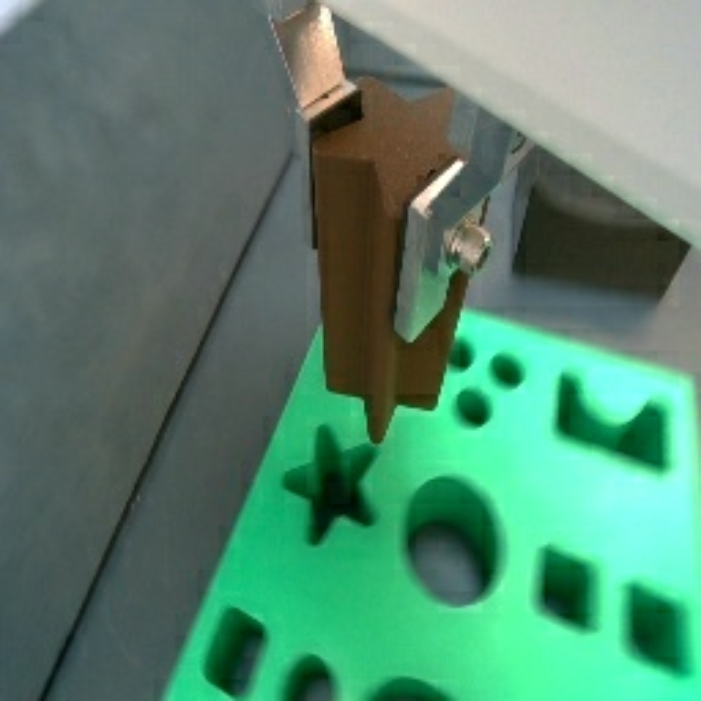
Prompt: Give an estimate of the distance between the point at (631, 554) and the point at (529, 576). In cm, please. Roughly is fine. Digits only.
Response: 5

Prompt: Distance, the point at (570, 67) to the point at (250, 299)? In cm, please. Roughly is fine. Digits only.
Response: 34

Prompt: How far back from the lens is the point at (570, 67)? In cm, please. Roughly is fine. Digits only.
Response: 7

Prompt: Which sits closer to the camera, the point at (343, 401) or the point at (529, 576), in this frame?
Response: point at (529, 576)

Prompt: Of the point at (346, 39) and the point at (83, 253), is the latter farther from the camera? Reply YES or NO.
Response: NO

Prompt: What distance separates the point at (250, 299) from the camera? In cm, please. Roughly is fine. Digits only.
Response: 38

Prompt: the depth at the point at (631, 554)? In cm, please. Roughly is fine. Digits only.
Response: 21

